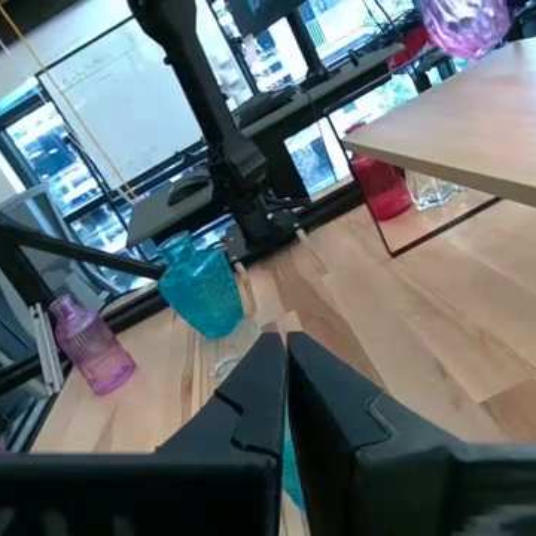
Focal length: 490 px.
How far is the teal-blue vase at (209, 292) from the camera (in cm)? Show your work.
Actual size: about 13.3 cm
Edges: (161, 244), (239, 322)
Apparent size = sqrt((239 - 161)^2 + (322 - 244)^2) = 110 px
Depth = focal length * actual size / apparent size = 490 * 13.3 / 110 = 59.2 cm
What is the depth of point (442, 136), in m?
0.34
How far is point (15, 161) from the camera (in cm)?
335.8
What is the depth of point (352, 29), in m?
3.15
